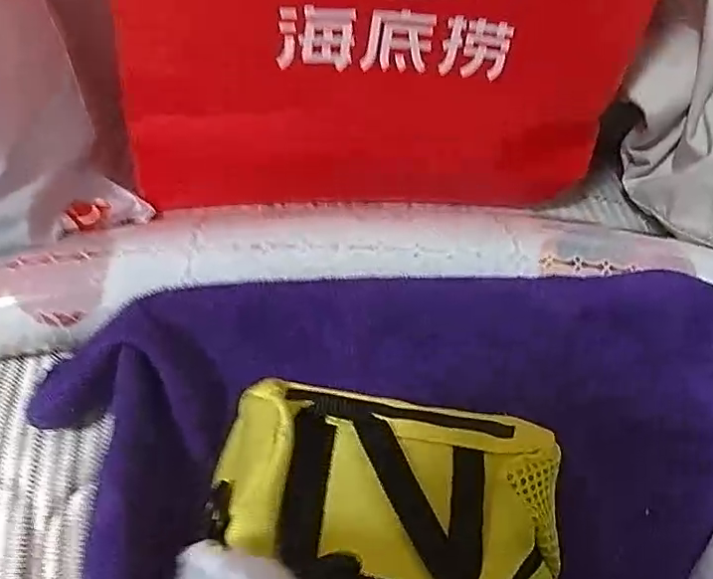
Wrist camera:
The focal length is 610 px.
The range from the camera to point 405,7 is 0.230 meters.
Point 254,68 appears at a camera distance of 0.244 meters.
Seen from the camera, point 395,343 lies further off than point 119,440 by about 0.050 meters.
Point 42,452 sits 0.195 meters from the camera.
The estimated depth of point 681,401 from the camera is 0.232 meters.
